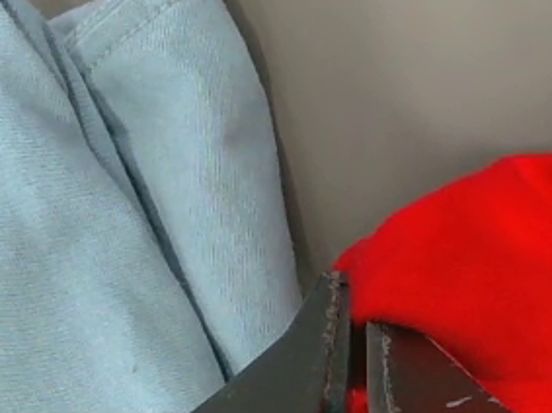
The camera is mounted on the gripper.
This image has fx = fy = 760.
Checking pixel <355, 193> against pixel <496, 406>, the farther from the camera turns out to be pixel <355, 193>.
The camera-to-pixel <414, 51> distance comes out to 6.2 in.
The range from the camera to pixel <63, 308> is 6.3 in.
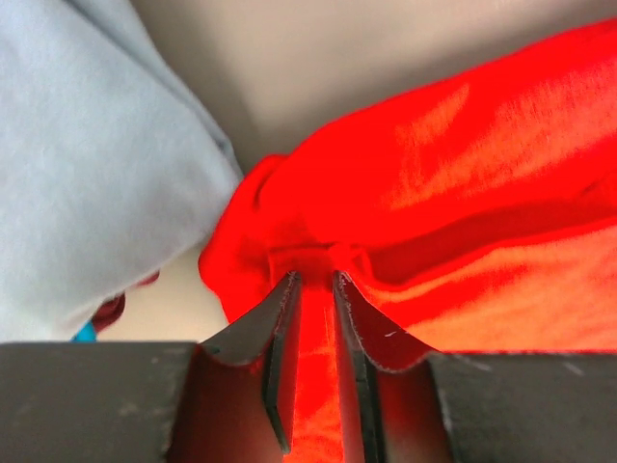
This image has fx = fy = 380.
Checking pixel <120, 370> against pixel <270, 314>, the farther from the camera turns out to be pixel <270, 314>.
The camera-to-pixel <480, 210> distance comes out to 5.5 in.
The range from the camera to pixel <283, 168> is 5.0 in.
